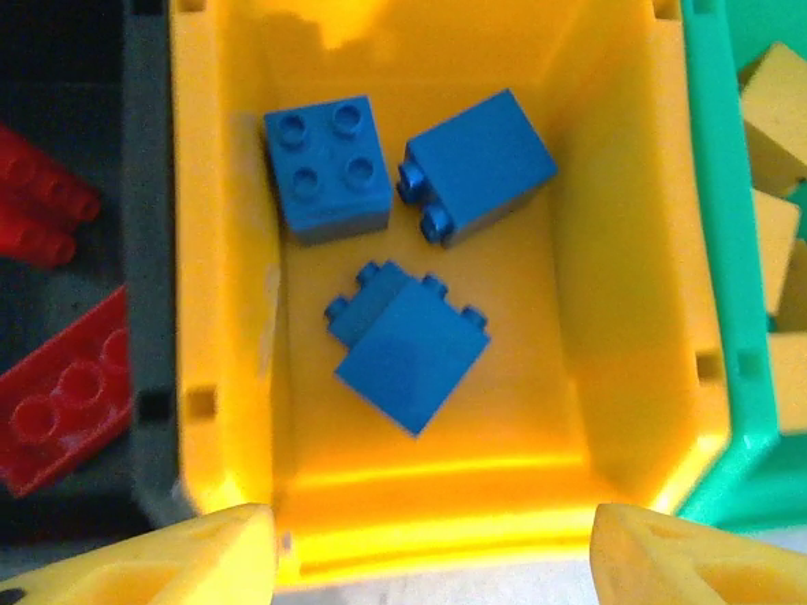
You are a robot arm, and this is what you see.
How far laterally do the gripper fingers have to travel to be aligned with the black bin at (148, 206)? 0.061m to the left.
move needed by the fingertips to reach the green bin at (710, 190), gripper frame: About 0.067m to the right, 0.046m up and 0.061m forward.
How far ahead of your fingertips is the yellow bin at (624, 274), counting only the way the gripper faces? Estimated 0.072m.
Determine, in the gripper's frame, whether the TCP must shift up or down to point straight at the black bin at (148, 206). To aim directly at the black bin at (148, 206), the end effector must shift, in its own frame, up.
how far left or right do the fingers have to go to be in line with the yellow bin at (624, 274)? For the yellow bin at (624, 274): 0.053m to the right.
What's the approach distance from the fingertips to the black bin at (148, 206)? Close to 0.046m.
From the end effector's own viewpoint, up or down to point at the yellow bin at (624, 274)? Needs to go up.
